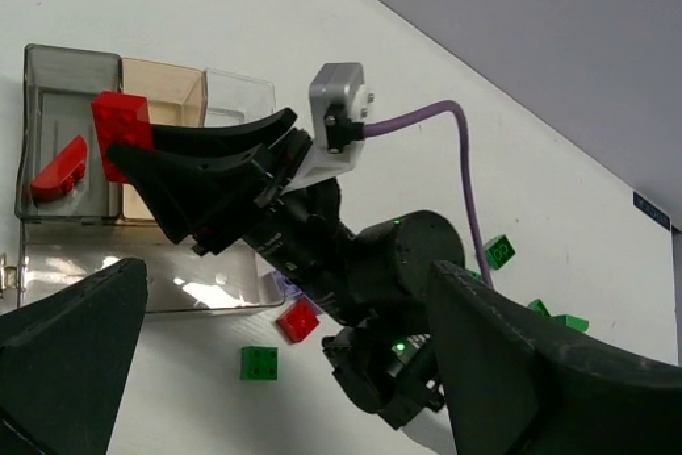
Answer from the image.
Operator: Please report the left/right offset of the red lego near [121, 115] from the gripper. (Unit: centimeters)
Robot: Left: 11.4 cm.
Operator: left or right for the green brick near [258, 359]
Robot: Left.
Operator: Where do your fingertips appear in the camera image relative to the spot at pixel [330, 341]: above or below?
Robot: Above.
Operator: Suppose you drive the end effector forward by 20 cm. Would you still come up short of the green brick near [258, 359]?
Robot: No.
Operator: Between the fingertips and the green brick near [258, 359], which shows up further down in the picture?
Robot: The green brick near [258, 359].
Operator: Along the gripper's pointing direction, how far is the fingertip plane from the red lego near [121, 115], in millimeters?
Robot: 179 mm.
